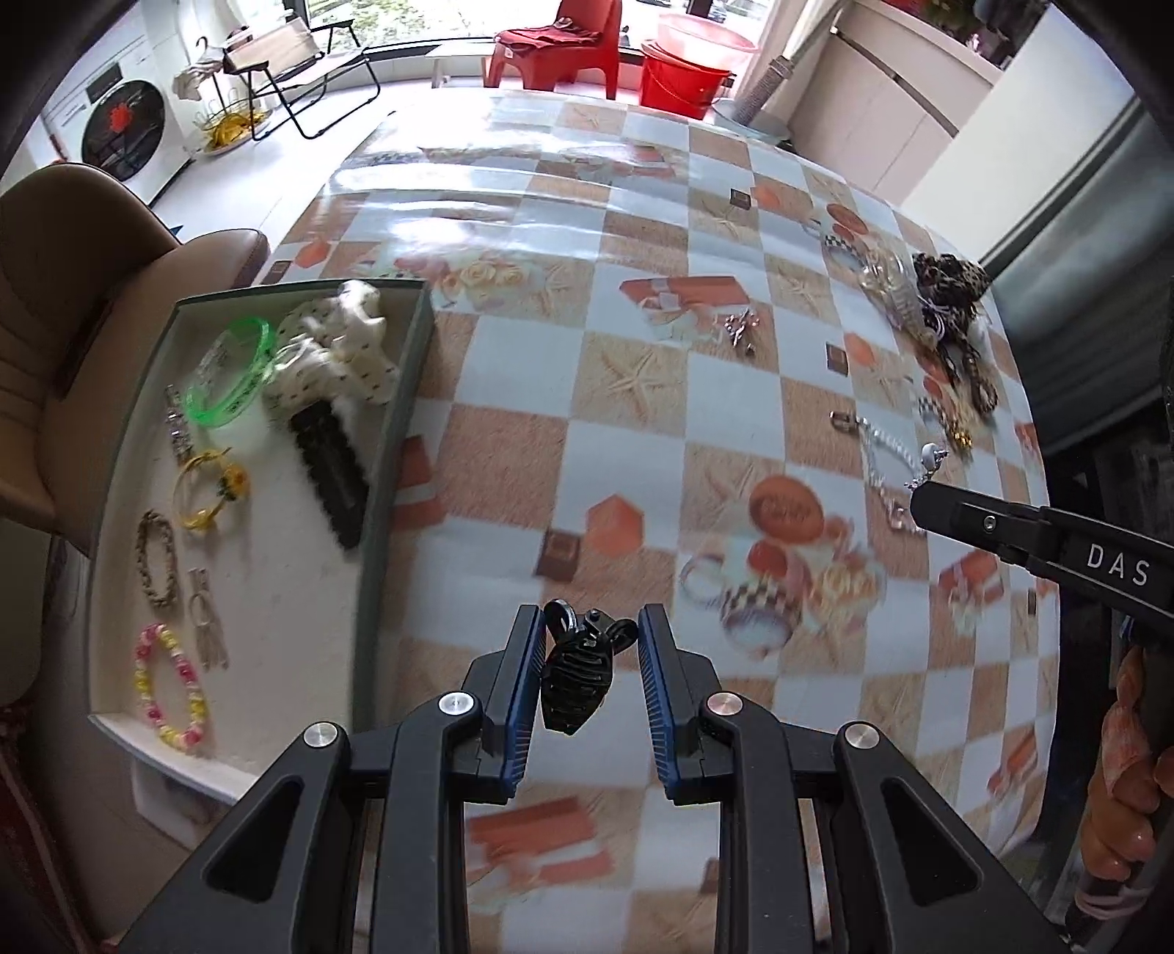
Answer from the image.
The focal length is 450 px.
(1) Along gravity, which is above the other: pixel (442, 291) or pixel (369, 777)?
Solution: Pixel (369, 777) is higher.
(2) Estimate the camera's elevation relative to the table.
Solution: The camera is at 0.224m.
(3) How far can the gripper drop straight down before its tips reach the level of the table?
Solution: The drop is 0.090m.
